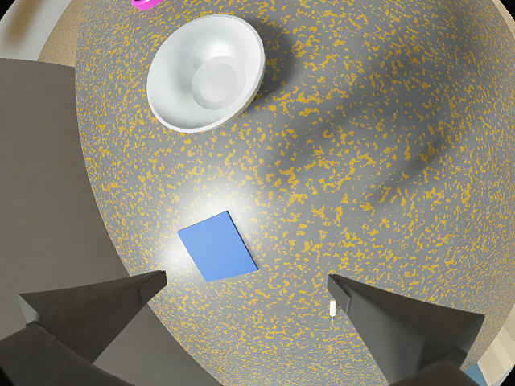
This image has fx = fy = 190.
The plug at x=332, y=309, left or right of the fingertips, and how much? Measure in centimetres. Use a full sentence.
Centering the tool tip on the plug at x=332, y=309 calls for a sideways translation of 10.0 centimetres right.
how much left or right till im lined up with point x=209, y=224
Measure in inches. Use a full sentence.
The side offset from the fingertips to point x=209, y=224 works out to 1.9 inches left.
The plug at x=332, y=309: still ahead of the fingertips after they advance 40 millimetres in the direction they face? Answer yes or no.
yes
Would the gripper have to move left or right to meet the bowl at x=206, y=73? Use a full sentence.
To bring the tool in line with the bowl at x=206, y=73, nudge it left.
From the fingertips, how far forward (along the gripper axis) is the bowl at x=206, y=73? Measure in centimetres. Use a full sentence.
Along the tool axis, the bowl at x=206, y=73 sits beyond the tool tip by 5.3 centimetres.
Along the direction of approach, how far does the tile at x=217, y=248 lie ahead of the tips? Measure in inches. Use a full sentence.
Depth-wise, along the approach, the tile at x=217, y=248 lies in front of the fingers by 4.0 inches.
